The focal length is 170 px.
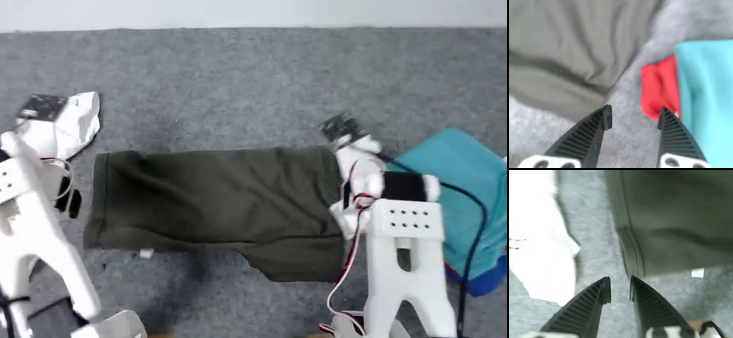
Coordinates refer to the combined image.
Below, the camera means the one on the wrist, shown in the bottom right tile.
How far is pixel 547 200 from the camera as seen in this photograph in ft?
0.583

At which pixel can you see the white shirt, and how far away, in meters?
(534, 248), 0.195 meters

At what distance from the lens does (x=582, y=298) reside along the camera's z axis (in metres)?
0.105

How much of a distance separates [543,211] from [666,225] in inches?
5.47

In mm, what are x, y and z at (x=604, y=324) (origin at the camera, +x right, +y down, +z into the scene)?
(-26, 105, 256)

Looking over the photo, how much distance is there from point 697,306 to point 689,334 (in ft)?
0.619

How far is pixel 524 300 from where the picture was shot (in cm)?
24.5

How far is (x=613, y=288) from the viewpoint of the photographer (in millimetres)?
236

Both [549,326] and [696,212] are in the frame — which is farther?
[696,212]

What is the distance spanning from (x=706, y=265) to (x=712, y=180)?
102 millimetres

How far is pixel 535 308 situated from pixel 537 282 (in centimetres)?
7.0

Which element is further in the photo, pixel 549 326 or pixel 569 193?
pixel 569 193

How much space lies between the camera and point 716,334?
0.241 meters

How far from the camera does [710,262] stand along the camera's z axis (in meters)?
0.219

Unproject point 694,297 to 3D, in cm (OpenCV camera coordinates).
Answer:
(10.2, 6.0, 23.6)

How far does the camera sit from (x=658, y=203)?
196 millimetres

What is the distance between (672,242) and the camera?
211 mm

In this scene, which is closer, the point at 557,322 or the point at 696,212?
the point at 557,322
